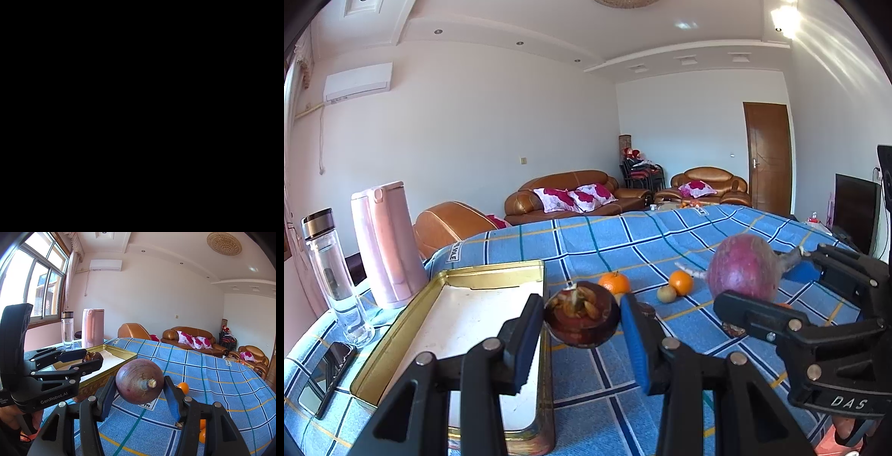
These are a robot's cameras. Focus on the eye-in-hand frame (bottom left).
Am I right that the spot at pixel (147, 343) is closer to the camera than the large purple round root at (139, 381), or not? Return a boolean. False
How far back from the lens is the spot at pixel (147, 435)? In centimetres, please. 14.6 centimetres, roughly.
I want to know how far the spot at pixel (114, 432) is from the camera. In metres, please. That's 0.144 metres.
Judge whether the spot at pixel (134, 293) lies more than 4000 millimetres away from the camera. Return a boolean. False
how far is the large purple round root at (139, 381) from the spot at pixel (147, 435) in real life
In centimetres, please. Just about 13.9 centimetres.
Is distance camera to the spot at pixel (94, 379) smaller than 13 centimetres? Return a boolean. False
